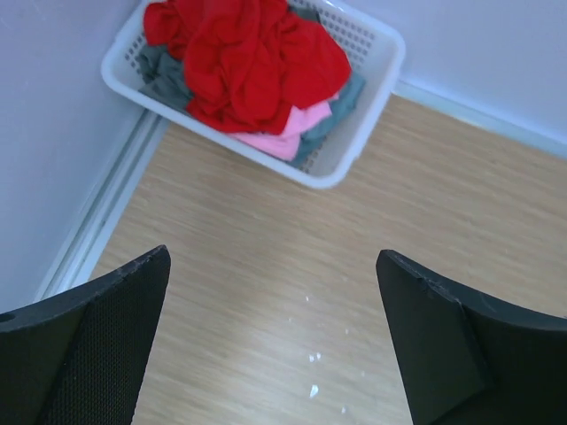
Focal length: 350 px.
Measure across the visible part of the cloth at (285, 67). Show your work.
Physical size ~ 23.0 cm
Edges: (184, 67), (350, 67)
Size in the image = 350 - 184 = 166 px
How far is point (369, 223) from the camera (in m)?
0.525
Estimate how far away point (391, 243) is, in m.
0.519
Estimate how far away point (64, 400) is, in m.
0.076
